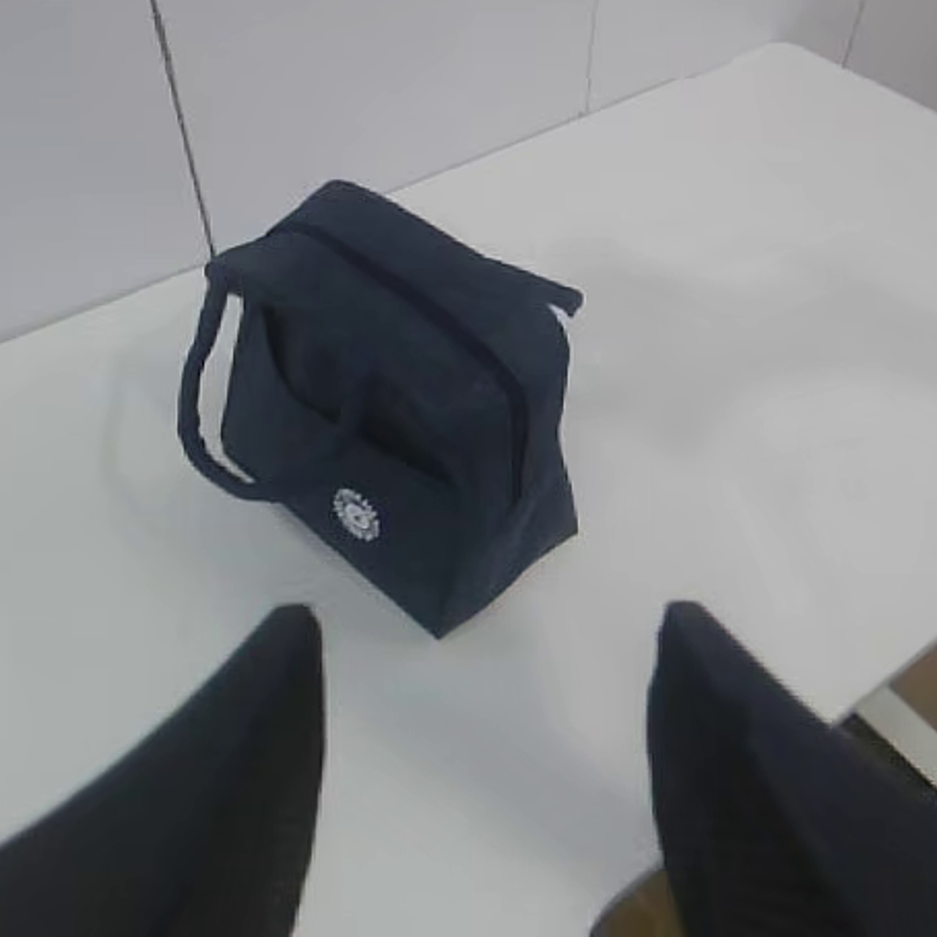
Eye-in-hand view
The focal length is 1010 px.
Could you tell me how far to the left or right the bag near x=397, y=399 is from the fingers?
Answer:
0.039 meters to the left
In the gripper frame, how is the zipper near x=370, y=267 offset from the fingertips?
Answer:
0.056 meters to the left, then 0.047 meters down, then 0.416 meters forward
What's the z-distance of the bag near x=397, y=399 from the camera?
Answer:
0.488 meters
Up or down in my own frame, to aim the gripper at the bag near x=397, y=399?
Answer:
down
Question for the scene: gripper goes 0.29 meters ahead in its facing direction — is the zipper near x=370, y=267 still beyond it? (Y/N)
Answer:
Y
